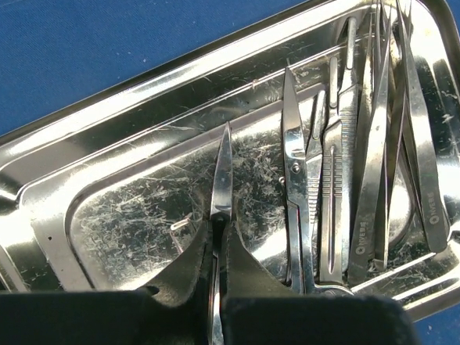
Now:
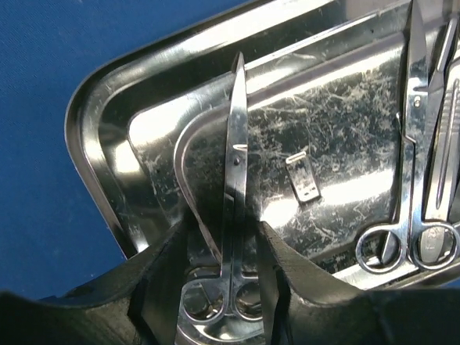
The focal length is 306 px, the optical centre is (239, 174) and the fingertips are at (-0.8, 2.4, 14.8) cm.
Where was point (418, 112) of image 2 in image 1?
[298, 176]
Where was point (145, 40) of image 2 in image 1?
[28, 119]
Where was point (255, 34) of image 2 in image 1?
[129, 110]
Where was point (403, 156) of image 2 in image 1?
[288, 220]
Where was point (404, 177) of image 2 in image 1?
[292, 241]
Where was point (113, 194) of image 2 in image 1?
[2, 262]
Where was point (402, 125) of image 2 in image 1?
[286, 190]
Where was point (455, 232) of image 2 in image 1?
[352, 296]
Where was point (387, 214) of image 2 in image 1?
[282, 278]
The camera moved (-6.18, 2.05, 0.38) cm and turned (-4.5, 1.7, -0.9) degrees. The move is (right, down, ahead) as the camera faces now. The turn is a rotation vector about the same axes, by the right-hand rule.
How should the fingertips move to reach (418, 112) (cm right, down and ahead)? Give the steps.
Match in image 1: (298, 176)
Lens distortion: small
Without the rotation = (298, 176) rotated by (4.5, -1.7, 0.9) degrees = (289, 153)
Disparity in x = 289 − 418 = -129 px
Pixels from centre = 289 − 239 = 50 px
Depth = (focal length × move right − pixels from centre × move ahead) / disparity = (306 × (-6.18) − 50 × 0.38) / (-129) = (-1891.08 − 19) / (-129) = -1910.08 / (-129) = 14.8 cm
Right of the camera ≈ 8.8 cm
Down from the camera ≈ -3.1 cm
From the fingertips = (right, down, depth) − fingertips = (8.8, -3.1, 14.8) − (-0.8, 2.4, 14.8) = (9.6, -5.5, 0.0) cm
Is that point where the fingertips would close? no
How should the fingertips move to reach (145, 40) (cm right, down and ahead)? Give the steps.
Match in image 1: (28, 119)
Lens distortion: small
Without the rotation = (28, 119) rotated by (4.5, -1.7, 0.9) degrees = (11, 89)
Disparity in x = 11 − 145 = -134 px
Pixels from centre = 11 − 239 = -228 px
Depth = (focal length × move right − pixels from centre × move ahead) / disparity = (306 × (-6.18) − (-228) × 0.38) / (-134) = (-1891.08 − (-86.64)) / (-134) = -1804.44 / (-134) = 13.5 cm
Right of the camera = (x − centre x) × depth / focal length = (145 − 239) × 13.5 / 306 = -4.1 cm
Down from the camera = (y − centre y) × depth / focal length = (40 − 174) × 13.5 / 306 = -5.9 cm
From the fingertips = (right, down, depth) − fingertips = (-4.1, -5.9, 13.5) − (-0.8, 2.4, 14.8) = (-3.3, -8.3, -1.3) cm
Is that point where the fingertips would close? no
